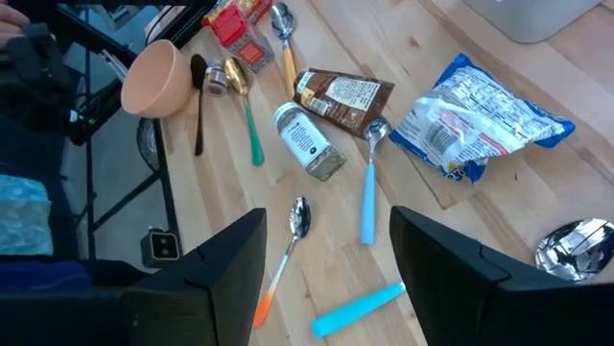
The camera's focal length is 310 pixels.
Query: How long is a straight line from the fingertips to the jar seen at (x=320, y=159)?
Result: About 0.257 meters
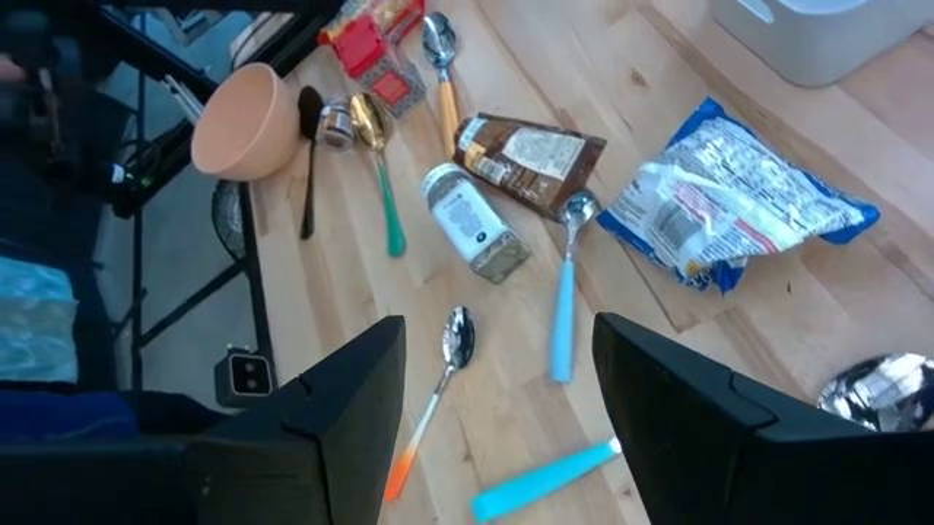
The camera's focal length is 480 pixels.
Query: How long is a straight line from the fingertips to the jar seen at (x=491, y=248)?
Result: About 0.258 meters
